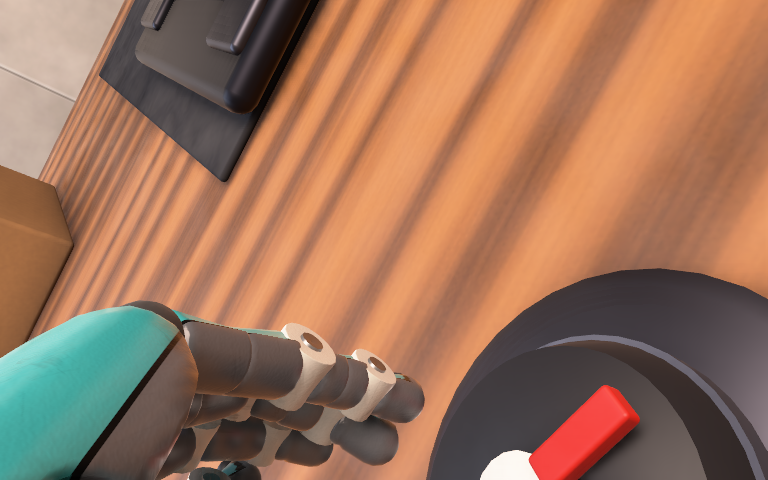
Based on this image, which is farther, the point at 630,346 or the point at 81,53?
the point at 81,53

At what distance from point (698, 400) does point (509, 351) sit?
6.2 cm

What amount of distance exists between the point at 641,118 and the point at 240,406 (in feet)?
0.46

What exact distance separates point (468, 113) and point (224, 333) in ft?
0.58

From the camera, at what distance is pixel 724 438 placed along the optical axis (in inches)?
4.85

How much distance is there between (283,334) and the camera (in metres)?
0.11

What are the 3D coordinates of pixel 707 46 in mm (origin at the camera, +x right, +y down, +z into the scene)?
(88, -53, 183)

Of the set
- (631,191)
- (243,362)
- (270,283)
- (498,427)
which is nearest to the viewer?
(243,362)

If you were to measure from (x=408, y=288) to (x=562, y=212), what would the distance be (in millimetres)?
66

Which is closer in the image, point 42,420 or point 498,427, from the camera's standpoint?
point 42,420

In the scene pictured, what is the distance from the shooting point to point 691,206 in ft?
0.56

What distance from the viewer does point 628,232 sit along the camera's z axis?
0.595 feet

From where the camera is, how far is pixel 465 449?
152mm

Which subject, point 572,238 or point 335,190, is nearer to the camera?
point 572,238

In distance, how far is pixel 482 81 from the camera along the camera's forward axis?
253 mm

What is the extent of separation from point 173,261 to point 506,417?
328 millimetres

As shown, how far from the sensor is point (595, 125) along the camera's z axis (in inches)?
8.01

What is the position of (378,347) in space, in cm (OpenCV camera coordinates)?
(-0.2, 3.9, 24.4)

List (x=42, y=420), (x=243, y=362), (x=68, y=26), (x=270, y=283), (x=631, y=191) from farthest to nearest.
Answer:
(x=68, y=26)
(x=270, y=283)
(x=631, y=191)
(x=243, y=362)
(x=42, y=420)

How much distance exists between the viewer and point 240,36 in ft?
1.26

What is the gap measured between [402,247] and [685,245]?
4.34 inches

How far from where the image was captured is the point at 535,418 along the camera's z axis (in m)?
0.14

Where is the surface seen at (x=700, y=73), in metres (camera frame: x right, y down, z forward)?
(0.085, -0.045, 0.182)
